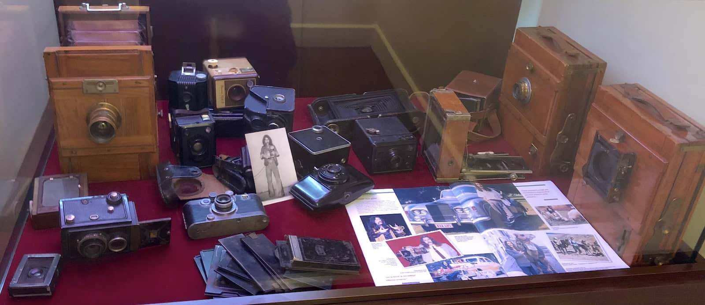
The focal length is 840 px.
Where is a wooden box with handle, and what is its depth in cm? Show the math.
Position in the image: (547, 97)
Edge pixels: (541, 174), (551, 27)
Apparent size = sqrt((551 - 541)**2 + (174 - 27)**2) = 147 px
Physical size ~ 25.3 cm
Depth = focal length * physical size / apparent size = 840 * 25.3 / 147 = 144.6 cm
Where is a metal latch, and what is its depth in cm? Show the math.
Position in the image: (564, 145)
Edge pixels: (558, 170), (573, 113)
Apparent size = sqrt((573 - 558)**2 + (170 - 113)**2) = 59 px
Physical size ~ 9.8 cm
Depth = focal length * physical size / apparent size = 840 * 9.8 / 59 = 139.5 cm
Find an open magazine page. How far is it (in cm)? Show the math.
Position in the image: (475, 234)
Edge pixels: (354, 229), (617, 255)
Apparent size = sqrt((617 - 354)**2 + (255 - 229)**2) = 264 px
Physical size ~ 39.9 cm
Depth = focal length * physical size / apparent size = 840 * 39.9 / 264 = 127.0 cm
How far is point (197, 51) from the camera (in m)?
1.647
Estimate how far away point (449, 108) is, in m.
1.391
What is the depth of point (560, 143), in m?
1.425
